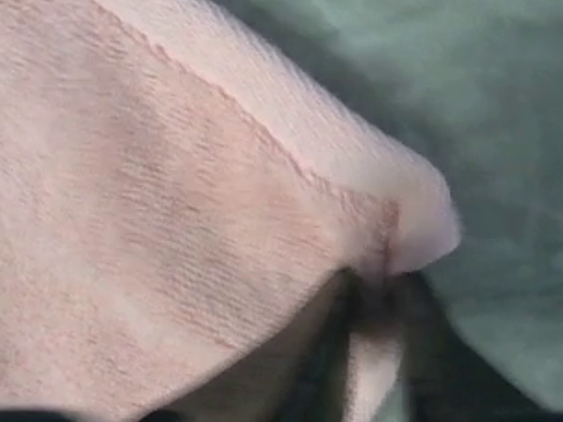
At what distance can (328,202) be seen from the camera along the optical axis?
13.8cm

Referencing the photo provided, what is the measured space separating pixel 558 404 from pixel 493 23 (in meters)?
0.084

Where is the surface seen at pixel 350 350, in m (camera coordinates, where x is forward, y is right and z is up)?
(0.138, 0.013, -0.027)

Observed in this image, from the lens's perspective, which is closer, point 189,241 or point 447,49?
point 447,49

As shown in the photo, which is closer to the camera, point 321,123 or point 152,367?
point 321,123

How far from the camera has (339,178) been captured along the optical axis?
13.6 cm

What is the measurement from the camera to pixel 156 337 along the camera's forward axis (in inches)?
6.39

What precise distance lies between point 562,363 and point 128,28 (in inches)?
4.25

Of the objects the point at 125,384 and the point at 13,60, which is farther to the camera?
the point at 125,384

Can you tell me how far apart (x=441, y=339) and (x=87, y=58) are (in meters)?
0.083

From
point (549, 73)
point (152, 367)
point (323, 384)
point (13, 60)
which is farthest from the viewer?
point (152, 367)

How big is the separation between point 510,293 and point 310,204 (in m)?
0.044

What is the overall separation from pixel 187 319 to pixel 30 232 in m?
0.037

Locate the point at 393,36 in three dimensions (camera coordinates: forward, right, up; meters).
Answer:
(0.126, 0.020, 0.031)

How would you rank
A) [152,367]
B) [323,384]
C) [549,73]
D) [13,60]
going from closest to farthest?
[323,384] → [549,73] → [13,60] → [152,367]

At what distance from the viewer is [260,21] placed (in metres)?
0.132

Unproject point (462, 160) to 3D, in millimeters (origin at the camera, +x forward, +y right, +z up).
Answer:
(133, 34, 10)

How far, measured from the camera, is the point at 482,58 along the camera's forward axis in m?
0.123

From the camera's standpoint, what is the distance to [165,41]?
134mm

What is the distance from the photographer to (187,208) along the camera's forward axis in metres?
0.147

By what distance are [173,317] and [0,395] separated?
0.054m

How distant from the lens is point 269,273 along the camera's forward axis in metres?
0.148

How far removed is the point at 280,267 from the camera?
0.147m
